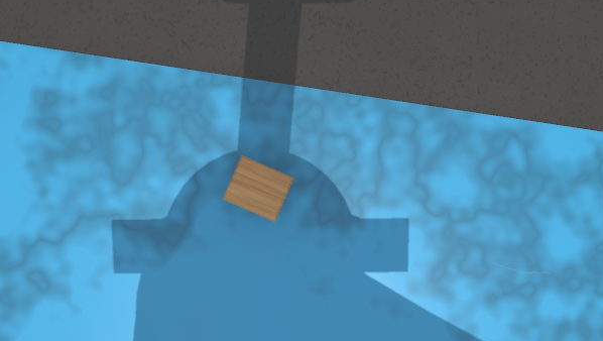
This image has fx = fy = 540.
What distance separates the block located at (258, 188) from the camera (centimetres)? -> 21 centimeters
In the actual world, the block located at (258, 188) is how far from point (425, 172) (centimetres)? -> 7 centimeters
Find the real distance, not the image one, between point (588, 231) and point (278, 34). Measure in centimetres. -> 15 centimeters
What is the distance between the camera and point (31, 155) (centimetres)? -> 22 centimeters
